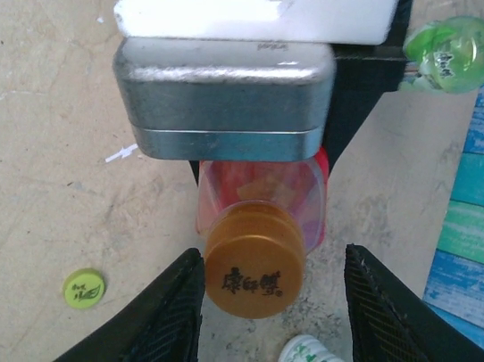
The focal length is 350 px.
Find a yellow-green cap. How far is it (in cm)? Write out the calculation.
Pixel: (85, 286)
Endpoints: (83, 268), (83, 308)
Size in pixels = 308 - 268 = 40 px
Physical size ≈ 3.2 cm
Distance = focal length · physical size / size in pixels = 350 · 3.2 / 40 = 28.0 cm
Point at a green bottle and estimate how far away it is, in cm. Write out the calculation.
Pixel: (458, 53)
Endpoints: (470, 90), (475, 17)
Size in pixels = √((475 - 470)² + (90 - 17)²) = 73 px
Physical size ≈ 6.0 cm
Distance = focal length · physical size / size in pixels = 350 · 6.0 / 73 = 28.8 cm
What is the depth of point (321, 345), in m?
0.42
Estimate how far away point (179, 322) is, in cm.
7.5
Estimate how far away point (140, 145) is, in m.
0.07
